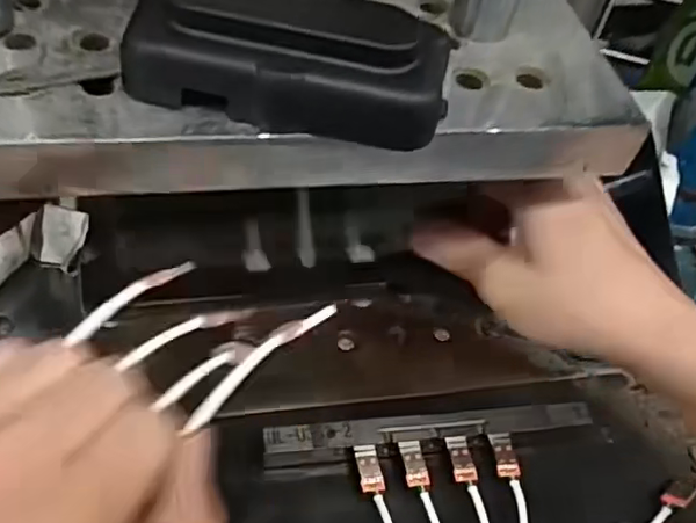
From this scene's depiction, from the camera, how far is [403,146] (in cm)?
24.1

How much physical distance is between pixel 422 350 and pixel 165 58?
24.3cm

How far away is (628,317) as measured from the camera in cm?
28.1

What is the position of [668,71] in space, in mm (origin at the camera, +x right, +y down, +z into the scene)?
(234, -135, 538)

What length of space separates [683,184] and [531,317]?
0.23m

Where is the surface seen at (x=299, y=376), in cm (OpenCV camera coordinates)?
(-2.8, 6.6, 37.2)

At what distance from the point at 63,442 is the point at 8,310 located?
22.3cm

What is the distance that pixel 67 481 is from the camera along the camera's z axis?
0.17 meters

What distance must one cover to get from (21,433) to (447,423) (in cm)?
22.5

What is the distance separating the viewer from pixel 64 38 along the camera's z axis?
247 mm

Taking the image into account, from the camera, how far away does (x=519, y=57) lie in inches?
11.14

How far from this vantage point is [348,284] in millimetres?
413

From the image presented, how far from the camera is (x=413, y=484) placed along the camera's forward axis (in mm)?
329

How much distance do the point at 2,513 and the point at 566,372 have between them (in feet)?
1.07

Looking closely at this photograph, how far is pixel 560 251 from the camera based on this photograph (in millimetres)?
299

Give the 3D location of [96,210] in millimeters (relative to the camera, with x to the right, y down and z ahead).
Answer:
(-153, -29, 407)

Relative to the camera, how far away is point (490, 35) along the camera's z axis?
0.29m
